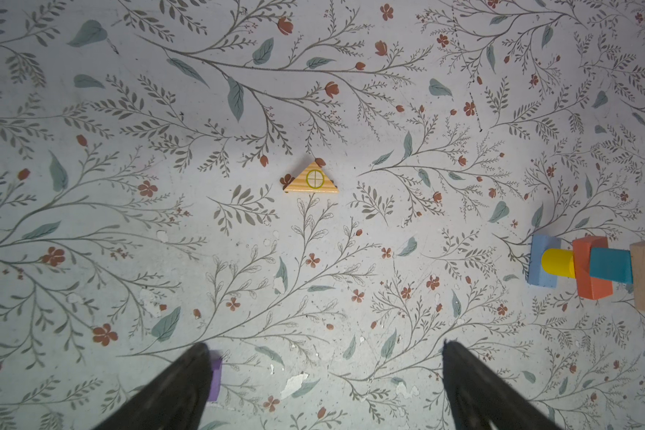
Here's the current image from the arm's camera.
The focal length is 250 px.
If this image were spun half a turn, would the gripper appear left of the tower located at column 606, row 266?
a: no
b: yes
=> a
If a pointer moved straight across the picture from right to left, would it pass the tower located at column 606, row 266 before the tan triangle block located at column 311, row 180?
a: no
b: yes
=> b
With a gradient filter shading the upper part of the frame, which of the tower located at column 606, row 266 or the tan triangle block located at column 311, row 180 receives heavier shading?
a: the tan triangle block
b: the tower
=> a
